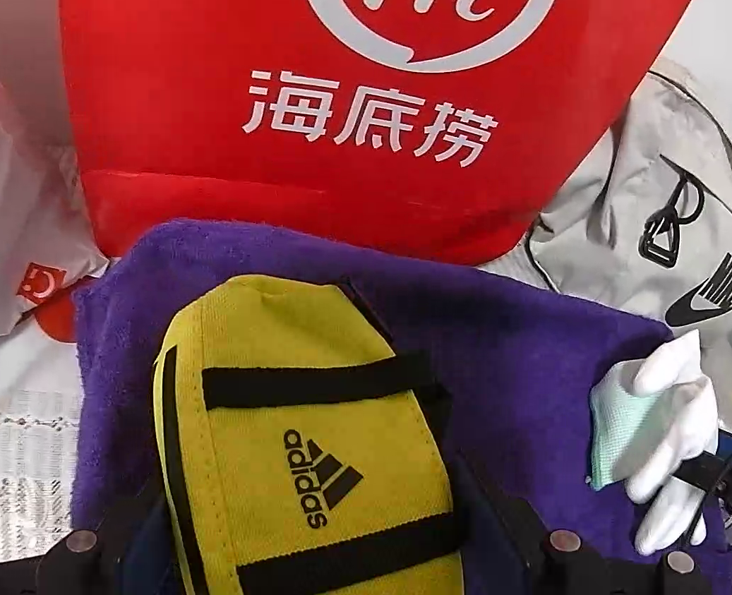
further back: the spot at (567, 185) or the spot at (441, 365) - The spot at (567, 185)
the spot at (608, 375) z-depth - 23.4 cm
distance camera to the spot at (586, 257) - 25.6 cm
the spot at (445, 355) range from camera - 20.6 cm
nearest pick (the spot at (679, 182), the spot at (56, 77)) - The spot at (56, 77)
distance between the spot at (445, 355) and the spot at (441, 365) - 0.6 cm
